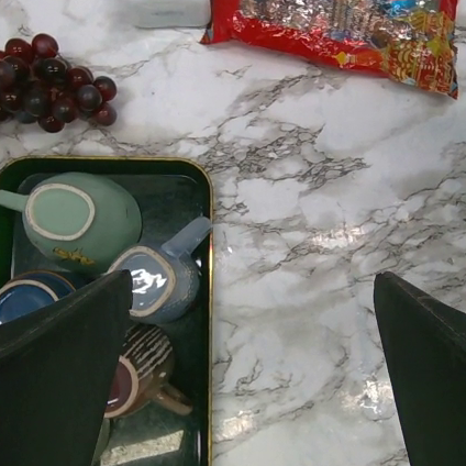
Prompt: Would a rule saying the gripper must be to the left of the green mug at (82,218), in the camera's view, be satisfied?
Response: No.

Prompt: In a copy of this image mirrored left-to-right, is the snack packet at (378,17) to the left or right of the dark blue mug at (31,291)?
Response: Left.

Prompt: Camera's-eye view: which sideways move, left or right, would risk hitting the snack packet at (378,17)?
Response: Right.

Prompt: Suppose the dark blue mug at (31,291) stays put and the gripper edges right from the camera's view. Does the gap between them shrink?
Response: No.

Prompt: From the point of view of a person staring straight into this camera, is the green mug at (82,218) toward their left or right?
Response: Right.

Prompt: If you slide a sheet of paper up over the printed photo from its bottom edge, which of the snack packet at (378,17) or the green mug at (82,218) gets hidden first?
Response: The green mug.

